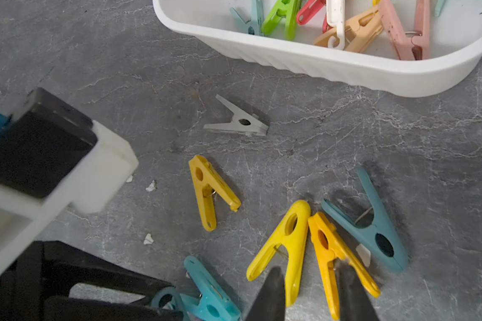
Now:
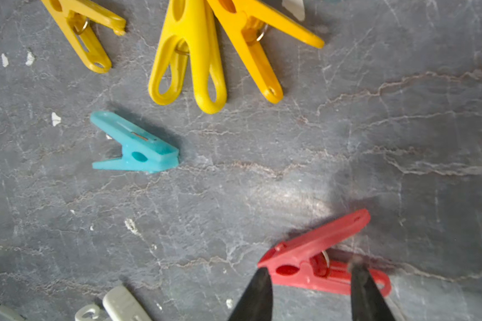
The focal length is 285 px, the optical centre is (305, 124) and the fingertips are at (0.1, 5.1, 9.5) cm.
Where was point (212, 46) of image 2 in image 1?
[301, 257]
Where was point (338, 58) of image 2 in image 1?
[386, 304]
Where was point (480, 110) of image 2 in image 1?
out of view
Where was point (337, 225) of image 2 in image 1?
out of view
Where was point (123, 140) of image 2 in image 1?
[204, 291]
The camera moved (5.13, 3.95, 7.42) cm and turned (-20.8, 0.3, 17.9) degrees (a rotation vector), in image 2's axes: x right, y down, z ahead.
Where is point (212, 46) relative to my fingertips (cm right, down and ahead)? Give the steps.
Match in image 1: (301, 257)
Lens distortion: small
Without the rotation = (301, 257) rotated by (20.8, -0.3, -17.9) degrees = (322, 142)
Disparity in x = 322 - 212 = 110 px
Pixels from centre = 322 - 305 = 17 px
Depth = (focal length · move right - pixels from centre · move ahead) / disparity = (285 · 5.13 - 17 · 7.42) / 110 = (1462.05 - 126.14) / 110 = 1335.91 / 110 = 12.1 cm
Right of the camera ≈ -3.9 cm
Down from the camera ≈ -3.1 cm
From the fingertips = (right, down, depth) - fingertips = (-3.9, -3.1, 12.1) - (0.1, 5.1, 9.5) = (-4.0, -8.2, 2.6) cm
Between the fingers? no
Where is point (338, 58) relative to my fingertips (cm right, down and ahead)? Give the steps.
Match in image 1: (386, 304)
Lens distortion: small, but non-square pixels can throw off triangulation
Depth by eye ≈ 11.3 cm
Right of the camera = (x - centre x) · depth / focal length = (338 - 305) · 11.3 / 285 = 1.3 cm
Down from the camera = (y - centre y) · depth / focal length = (58 - 124) · 11.3 / 285 = -2.6 cm
From the fingertips = (right, down, depth) - fingertips = (1.3, -2.6, 11.3) - (0.1, 5.1, 9.5) = (1.2, -7.7, 1.8) cm
Between the fingers? no
